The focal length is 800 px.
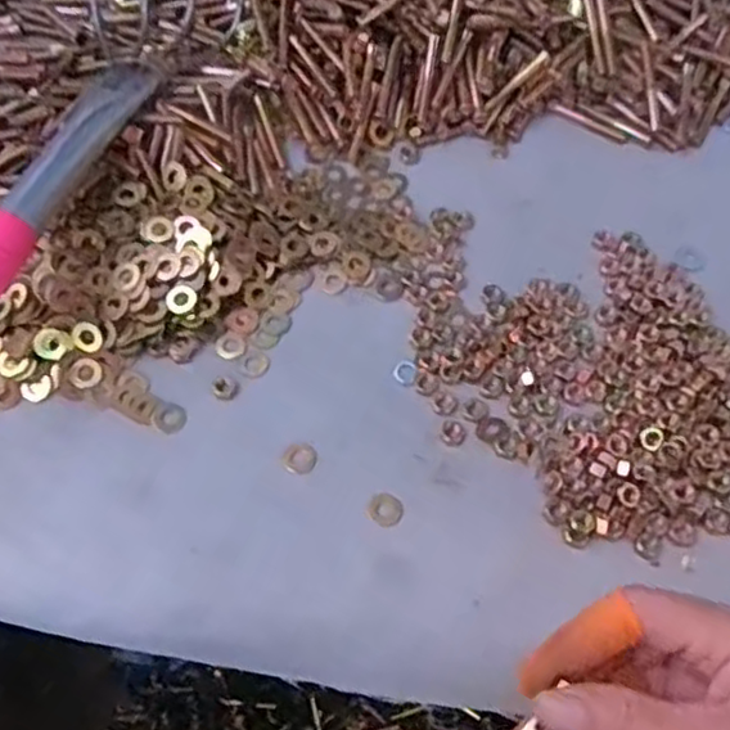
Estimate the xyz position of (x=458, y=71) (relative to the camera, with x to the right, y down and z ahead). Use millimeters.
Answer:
(63, -196, 541)

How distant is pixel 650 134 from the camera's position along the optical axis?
1.771 feet

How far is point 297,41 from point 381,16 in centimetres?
5.9

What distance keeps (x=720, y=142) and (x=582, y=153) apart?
96 millimetres

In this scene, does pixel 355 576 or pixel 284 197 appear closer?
pixel 355 576

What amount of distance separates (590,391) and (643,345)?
0.148 ft

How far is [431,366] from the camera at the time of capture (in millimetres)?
452

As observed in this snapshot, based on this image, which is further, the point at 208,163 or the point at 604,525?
the point at 208,163

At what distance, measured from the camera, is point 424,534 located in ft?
1.322

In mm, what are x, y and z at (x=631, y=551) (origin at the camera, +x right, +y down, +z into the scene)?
(133, 93, 394)

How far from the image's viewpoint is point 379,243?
1.635 ft

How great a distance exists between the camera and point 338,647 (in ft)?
1.287

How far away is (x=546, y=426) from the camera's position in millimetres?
430

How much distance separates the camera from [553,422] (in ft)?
1.412

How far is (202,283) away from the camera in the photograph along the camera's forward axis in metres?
0.464

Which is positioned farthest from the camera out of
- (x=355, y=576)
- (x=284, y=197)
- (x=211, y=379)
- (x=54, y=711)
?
(x=54, y=711)

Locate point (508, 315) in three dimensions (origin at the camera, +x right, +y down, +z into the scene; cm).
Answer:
(8.4, -2.8, 46.6)

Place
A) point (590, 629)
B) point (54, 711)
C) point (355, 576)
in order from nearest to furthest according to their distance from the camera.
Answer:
point (590, 629) → point (355, 576) → point (54, 711)

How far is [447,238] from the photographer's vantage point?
50.0 cm

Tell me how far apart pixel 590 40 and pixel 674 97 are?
0.223 feet

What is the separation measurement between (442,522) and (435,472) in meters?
0.028

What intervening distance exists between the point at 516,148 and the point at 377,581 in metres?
0.312
